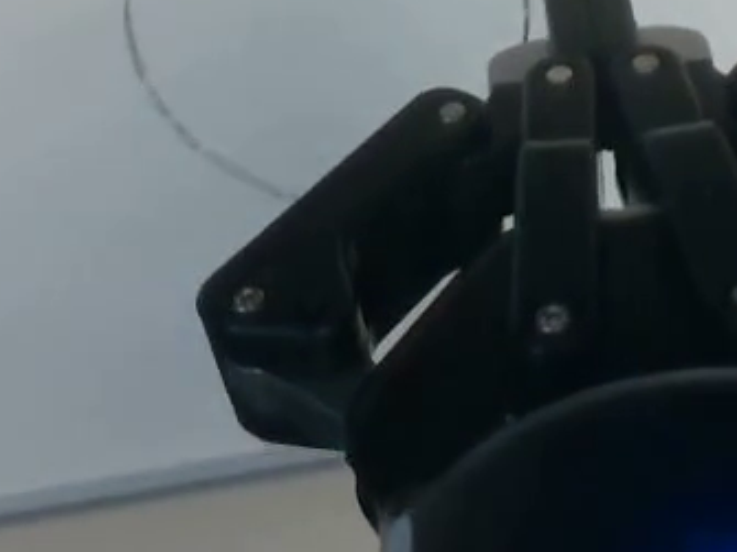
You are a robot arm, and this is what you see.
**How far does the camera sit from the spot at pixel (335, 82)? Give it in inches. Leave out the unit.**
18.0

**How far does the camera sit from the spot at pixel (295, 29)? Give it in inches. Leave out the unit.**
17.6

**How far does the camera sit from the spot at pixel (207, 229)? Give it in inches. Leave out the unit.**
19.5

